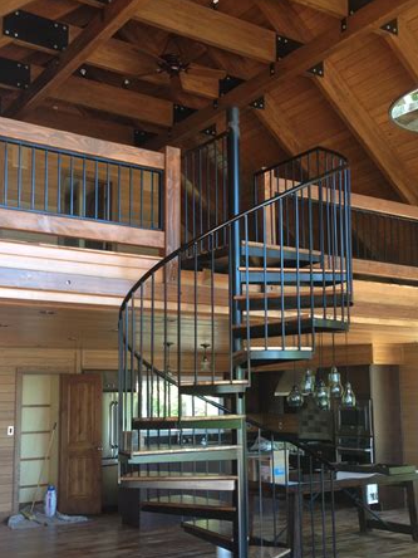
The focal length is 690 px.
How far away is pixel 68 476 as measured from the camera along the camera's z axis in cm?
979

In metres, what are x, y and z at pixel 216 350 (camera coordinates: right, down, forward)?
(0.12, 1.10, 10.75)

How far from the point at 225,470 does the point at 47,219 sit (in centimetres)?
583

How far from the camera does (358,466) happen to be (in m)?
7.71

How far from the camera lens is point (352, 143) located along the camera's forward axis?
9.77 m

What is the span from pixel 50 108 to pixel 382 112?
4.66 m

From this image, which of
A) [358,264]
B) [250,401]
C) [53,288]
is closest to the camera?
[53,288]

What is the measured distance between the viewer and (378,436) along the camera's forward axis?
10205 mm

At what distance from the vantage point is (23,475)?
405 inches

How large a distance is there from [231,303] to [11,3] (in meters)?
3.80

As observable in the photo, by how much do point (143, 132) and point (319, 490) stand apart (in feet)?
20.4

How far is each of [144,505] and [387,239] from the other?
679 centimetres

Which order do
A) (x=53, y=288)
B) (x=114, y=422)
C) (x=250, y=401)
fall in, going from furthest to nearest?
1. (x=250, y=401)
2. (x=114, y=422)
3. (x=53, y=288)

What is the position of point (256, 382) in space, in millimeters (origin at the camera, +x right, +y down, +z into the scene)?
(851, 1848, 12275)

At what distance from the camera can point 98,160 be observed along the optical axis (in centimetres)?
556

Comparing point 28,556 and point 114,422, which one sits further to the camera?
point 114,422

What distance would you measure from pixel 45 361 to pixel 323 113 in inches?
206

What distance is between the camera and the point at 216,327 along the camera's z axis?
7667 millimetres

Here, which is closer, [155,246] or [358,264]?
[155,246]

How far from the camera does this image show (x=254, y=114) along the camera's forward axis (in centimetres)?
1022

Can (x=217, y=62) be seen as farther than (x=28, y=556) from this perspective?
Yes

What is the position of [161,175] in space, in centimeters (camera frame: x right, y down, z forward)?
(-40, -87, 590)

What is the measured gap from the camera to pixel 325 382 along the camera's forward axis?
10698mm
